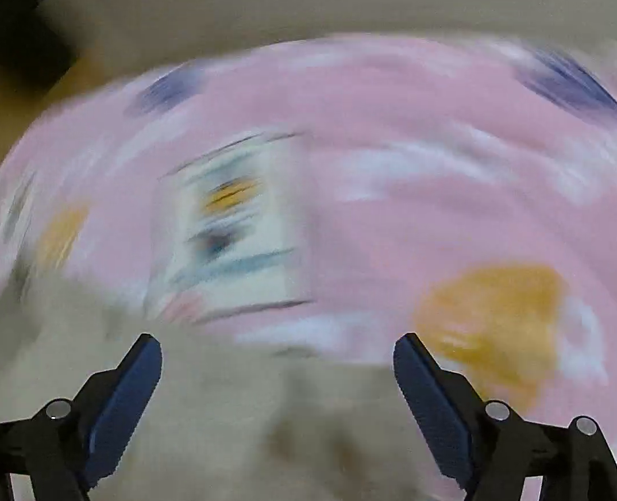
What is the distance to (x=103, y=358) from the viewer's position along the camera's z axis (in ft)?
0.99

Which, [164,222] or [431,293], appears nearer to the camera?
[431,293]

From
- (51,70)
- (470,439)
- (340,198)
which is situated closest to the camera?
(470,439)

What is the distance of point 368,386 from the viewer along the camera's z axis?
232mm

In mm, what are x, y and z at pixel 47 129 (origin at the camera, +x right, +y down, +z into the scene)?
(-585, -279, 608)

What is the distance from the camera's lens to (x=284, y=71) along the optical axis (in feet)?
1.37

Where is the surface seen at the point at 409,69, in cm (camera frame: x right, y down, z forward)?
(11.8, -20.1, 34.9)

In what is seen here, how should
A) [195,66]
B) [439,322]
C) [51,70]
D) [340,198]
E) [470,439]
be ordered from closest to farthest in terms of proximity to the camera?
[470,439]
[439,322]
[340,198]
[195,66]
[51,70]

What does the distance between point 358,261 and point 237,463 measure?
0.18 metres

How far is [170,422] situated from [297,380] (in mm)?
118

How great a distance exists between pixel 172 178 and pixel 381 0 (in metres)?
1.16

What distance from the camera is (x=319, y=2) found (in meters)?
1.14

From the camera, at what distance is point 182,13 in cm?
132.8

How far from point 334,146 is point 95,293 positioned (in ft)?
1.00

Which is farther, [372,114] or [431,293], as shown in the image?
[372,114]

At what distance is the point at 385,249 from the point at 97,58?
6.719 ft

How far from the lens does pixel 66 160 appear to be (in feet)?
1.68

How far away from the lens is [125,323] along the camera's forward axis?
1.025 feet

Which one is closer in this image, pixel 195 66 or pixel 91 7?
pixel 195 66

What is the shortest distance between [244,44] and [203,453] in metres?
1.68

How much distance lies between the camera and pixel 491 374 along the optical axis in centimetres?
21.0

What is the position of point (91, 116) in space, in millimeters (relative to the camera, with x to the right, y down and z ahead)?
(-413, -261, 554)

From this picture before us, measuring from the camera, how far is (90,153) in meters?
0.49
